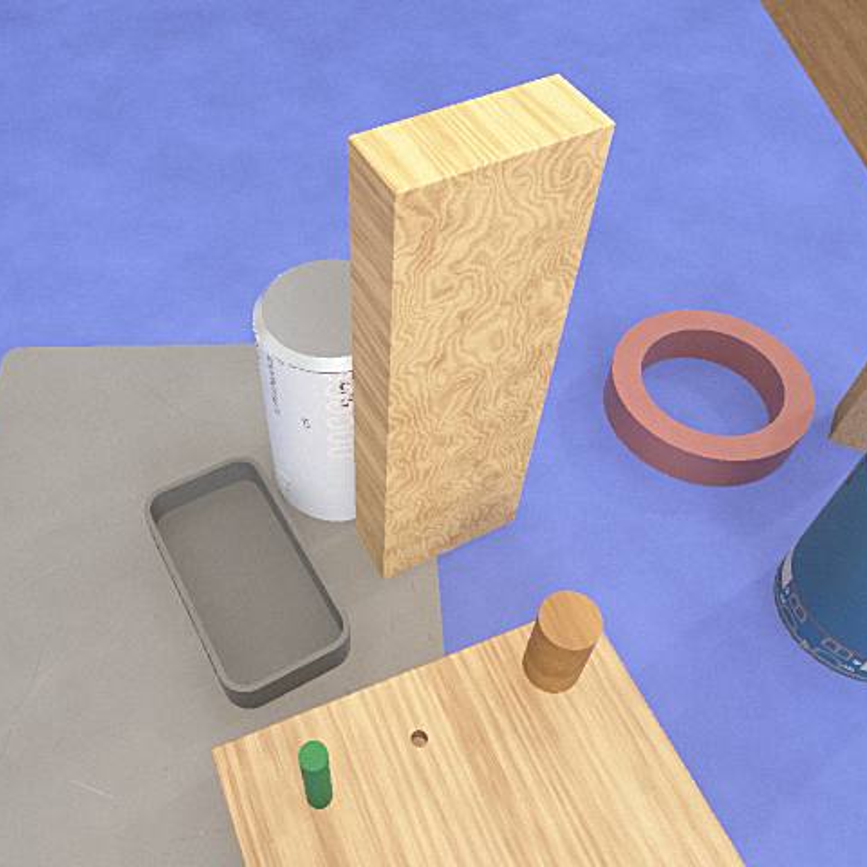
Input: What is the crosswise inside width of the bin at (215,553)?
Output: around 56 mm
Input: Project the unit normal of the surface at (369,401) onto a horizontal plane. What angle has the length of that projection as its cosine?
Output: around 0 deg
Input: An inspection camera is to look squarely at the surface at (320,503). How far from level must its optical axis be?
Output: around 0 deg
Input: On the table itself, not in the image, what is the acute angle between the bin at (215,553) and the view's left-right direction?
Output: around 59 deg
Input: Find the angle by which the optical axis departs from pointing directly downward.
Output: around 37 deg
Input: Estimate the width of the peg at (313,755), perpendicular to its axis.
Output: around 10 mm
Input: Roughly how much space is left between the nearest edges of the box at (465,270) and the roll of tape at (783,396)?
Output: around 81 mm
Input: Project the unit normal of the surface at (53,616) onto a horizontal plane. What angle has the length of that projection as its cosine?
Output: around 90 deg
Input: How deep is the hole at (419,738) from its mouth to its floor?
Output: around 9 mm
